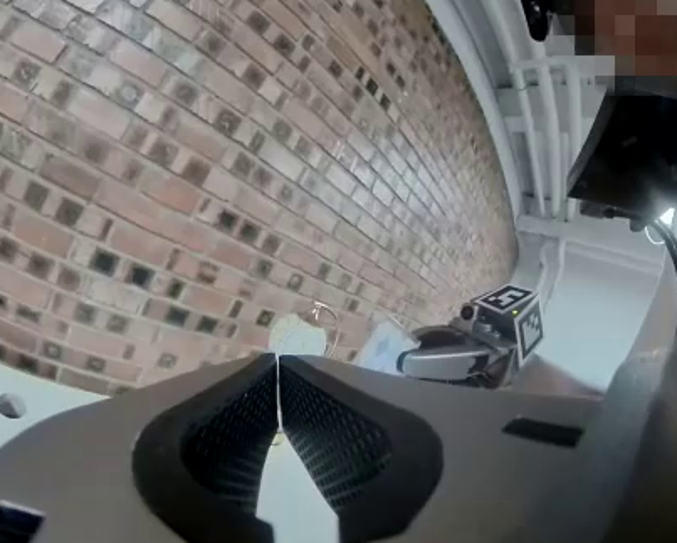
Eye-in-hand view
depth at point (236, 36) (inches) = 13.9
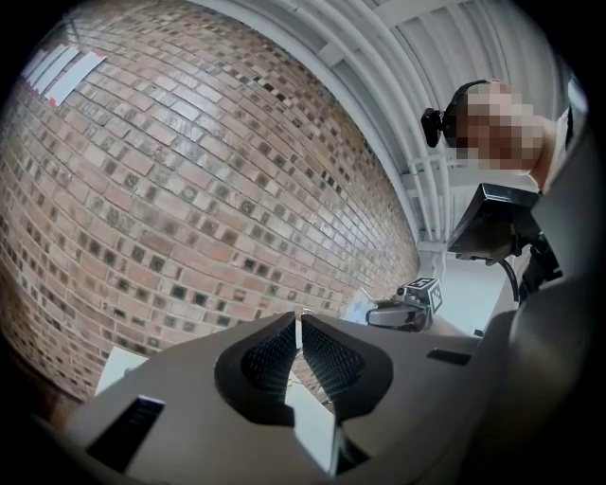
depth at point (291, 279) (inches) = 24.8
